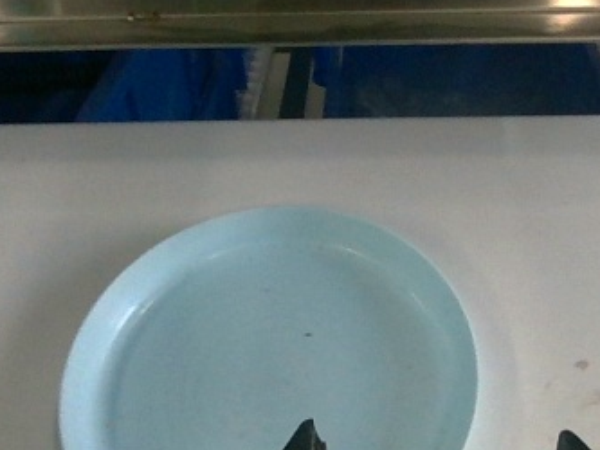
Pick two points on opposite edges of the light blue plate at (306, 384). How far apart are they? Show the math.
True size ≈ 18.2 cm
Opposite edges: (62, 402), (475, 372)
Size in pixels = √((475 − 62)² + (402 − 372)²) = 414 px
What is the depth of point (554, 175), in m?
0.418
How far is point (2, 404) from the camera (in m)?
0.335
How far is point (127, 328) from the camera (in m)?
0.346
